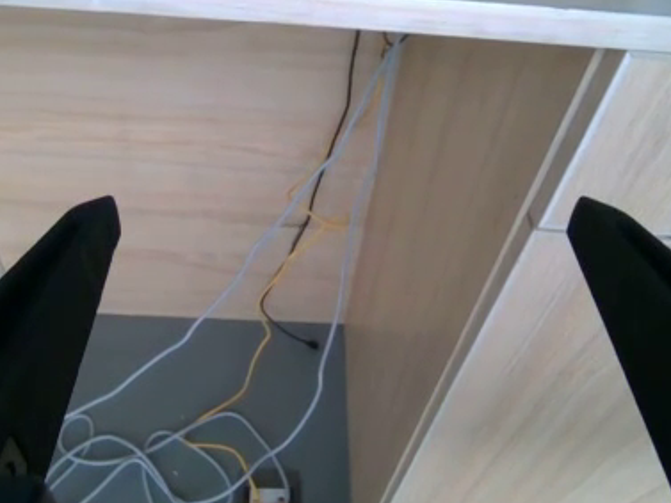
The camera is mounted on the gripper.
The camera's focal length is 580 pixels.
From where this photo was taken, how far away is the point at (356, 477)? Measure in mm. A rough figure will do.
1025 mm
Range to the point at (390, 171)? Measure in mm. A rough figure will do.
845 mm
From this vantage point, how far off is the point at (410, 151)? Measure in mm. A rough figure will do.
743 mm
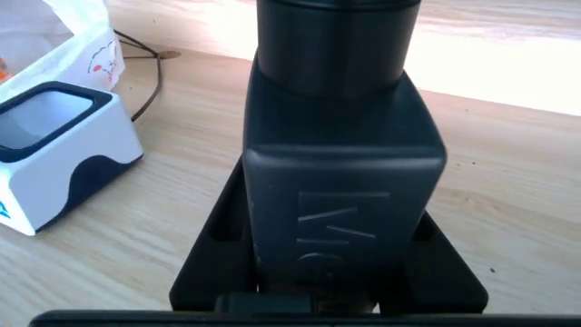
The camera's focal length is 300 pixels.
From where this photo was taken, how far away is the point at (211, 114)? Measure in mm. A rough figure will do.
386 mm
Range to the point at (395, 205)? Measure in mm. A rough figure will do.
60 mm
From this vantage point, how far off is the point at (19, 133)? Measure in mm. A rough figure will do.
233 mm
